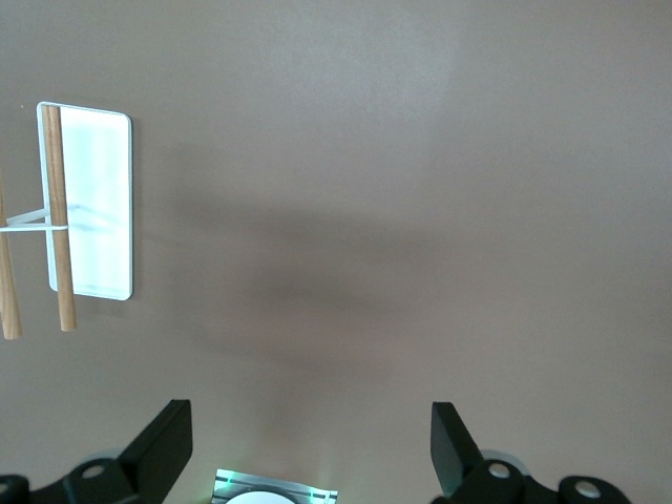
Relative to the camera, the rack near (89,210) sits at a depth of 51 cm.
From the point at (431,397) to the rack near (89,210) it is 53 cm.
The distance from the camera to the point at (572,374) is 58 cm.
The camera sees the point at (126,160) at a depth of 49 cm.
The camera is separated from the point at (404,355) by 57 cm.
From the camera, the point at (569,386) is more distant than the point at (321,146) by 10 cm.
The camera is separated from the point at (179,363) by 58 cm.
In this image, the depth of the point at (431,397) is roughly 60 cm.
